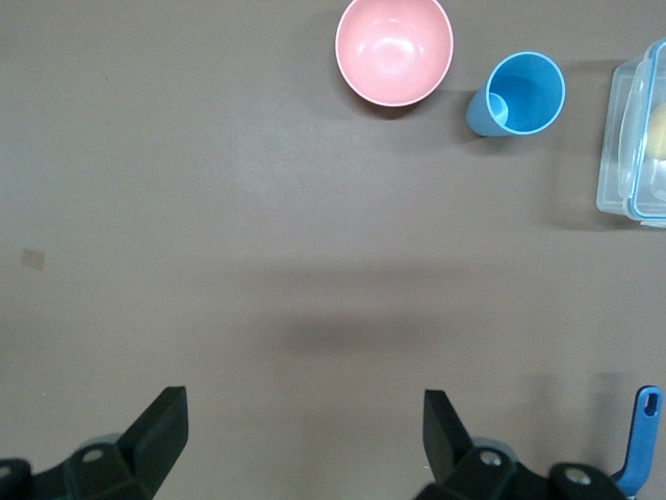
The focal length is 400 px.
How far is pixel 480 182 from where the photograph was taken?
1.748 ft

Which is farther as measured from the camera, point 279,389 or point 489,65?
point 279,389

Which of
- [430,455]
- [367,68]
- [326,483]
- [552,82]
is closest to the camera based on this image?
[430,455]

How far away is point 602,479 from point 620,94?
0.57m

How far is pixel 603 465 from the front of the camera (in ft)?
1.92

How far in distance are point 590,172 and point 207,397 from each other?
60.8 cm

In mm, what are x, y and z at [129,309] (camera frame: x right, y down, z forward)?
(-284, 80, 551)

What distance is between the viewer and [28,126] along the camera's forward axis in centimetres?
51.9

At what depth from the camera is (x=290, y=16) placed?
0.51 metres

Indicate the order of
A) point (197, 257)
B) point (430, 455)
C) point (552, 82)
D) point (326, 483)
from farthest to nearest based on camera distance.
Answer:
point (326, 483)
point (197, 257)
point (552, 82)
point (430, 455)

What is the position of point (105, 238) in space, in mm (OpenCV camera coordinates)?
(-310, -18, 538)

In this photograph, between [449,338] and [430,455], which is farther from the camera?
[449,338]

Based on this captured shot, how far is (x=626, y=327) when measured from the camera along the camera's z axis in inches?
22.03

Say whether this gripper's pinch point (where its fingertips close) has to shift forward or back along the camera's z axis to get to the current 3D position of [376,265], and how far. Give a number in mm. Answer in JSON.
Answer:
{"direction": "forward", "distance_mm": 382}

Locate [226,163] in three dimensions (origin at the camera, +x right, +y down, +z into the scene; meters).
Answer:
(-0.143, -0.116, 0.527)

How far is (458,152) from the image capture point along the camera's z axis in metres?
0.53

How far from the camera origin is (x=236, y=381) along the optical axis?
0.56m

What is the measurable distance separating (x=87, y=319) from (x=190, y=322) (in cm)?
14.3

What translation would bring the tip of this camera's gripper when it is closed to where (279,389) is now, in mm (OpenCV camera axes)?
(-69, 134, 403)

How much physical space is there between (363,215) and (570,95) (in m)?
0.31

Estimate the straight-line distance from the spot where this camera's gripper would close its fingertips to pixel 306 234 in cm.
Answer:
38.6

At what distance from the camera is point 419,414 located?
22.57 inches

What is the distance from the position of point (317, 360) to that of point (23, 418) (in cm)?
42.9

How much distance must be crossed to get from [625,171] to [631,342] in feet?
0.81

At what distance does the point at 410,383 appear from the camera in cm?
56.7

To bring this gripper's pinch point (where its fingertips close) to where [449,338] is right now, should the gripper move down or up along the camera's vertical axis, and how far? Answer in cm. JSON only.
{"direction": "down", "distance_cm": 6.0}

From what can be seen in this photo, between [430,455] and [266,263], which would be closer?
[430,455]
